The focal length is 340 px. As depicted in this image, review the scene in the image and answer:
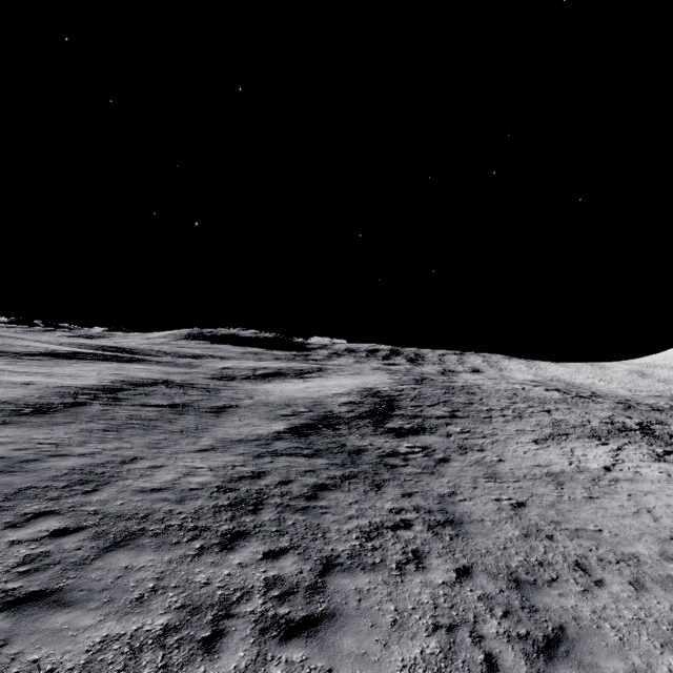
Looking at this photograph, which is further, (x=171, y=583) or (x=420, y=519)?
(x=420, y=519)

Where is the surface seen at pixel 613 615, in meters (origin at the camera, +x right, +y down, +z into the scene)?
(5.40, 5.44, 6.55)

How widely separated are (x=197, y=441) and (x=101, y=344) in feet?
241

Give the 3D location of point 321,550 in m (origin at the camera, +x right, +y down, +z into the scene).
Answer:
(-0.34, 4.71, 7.41)

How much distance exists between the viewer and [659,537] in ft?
33.4

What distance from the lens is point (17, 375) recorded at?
21.9m

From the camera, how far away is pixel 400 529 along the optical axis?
29.3 ft

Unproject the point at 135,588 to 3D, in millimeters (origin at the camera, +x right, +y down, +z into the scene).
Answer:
(-3270, 4090, 5465)

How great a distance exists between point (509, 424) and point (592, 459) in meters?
6.22

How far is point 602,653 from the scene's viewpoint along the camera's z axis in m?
5.57

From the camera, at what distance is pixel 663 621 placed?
6504mm

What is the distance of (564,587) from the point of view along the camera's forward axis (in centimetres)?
731

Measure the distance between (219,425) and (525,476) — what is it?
48.0 ft

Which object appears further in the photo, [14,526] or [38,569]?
[14,526]

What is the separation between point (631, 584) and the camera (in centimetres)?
765

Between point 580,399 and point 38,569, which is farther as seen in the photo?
point 580,399

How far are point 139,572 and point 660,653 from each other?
903cm

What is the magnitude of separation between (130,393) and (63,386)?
3.77 meters

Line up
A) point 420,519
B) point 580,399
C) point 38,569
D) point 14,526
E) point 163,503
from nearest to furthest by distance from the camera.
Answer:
point 38,569
point 14,526
point 163,503
point 420,519
point 580,399

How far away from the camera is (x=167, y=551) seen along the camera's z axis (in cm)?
654

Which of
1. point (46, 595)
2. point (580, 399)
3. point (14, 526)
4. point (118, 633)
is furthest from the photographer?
point (580, 399)

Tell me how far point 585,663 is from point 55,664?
24.7 ft

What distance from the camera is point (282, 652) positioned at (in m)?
4.70
